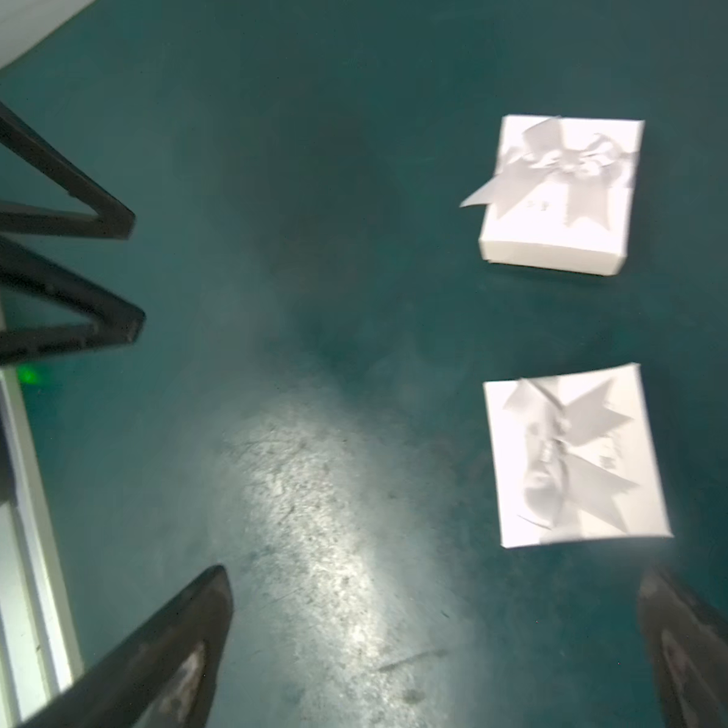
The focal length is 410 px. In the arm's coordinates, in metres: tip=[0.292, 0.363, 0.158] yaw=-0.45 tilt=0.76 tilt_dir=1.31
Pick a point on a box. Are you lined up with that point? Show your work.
Box: pixel (576, 471)
Spot straight below the gripper: (472, 528)
Error right in the image ≈ 0.054 m
Error up in the image ≈ 0.029 m
Image right, in the arm's axes = (cos(yaw), sin(yaw)) = (cos(-0.45), sin(-0.45)) = (0.900, -0.435)
Image up, in the arm's axes = (-sin(yaw), cos(yaw)) = (0.435, 0.900)
Move = error right * image right + error up * image up = 0.054 * (0.900, -0.435) + 0.029 * (0.435, 0.900) = (0.061, 0.003) m
Goal = tip + move = (0.292, 0.363) + (0.061, 0.003) = (0.353, 0.366) m
Distance to move = sqrt(0.061^2 + 0.003^2) = 0.061 m
Lined up (within 0.02 m)? 0.061 >= 0.02, so no
